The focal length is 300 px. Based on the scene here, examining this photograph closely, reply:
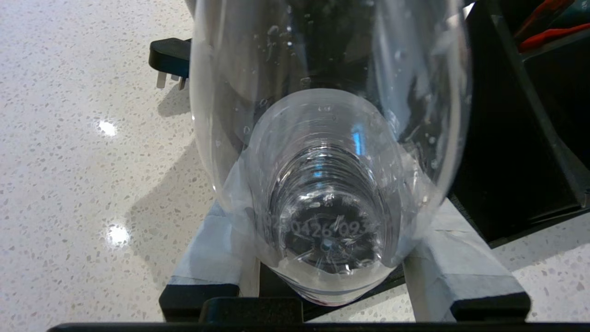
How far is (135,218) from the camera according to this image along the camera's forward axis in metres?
0.232

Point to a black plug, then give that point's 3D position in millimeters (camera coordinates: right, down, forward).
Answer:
(170,57), at (-94, -86, 225)

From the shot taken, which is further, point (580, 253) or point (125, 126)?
point (125, 126)

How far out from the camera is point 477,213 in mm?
204

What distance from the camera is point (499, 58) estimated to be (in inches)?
6.30

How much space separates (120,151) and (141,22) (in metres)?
0.148

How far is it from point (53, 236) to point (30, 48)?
21.4cm

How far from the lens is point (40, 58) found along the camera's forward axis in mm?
301

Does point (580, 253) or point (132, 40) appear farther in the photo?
point (132, 40)

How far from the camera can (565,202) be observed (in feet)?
0.494

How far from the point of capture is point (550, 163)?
0.151 m

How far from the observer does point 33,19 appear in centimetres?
32.2

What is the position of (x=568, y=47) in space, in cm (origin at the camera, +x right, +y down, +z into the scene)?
(15.4, -6.9, 16.3)

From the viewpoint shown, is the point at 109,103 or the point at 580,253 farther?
the point at 109,103

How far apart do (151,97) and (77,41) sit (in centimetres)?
12.2

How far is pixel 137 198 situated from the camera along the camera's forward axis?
9.37 inches

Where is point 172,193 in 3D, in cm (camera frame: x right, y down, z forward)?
(-9.7, 1.9, 23.7)

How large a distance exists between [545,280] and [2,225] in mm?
408
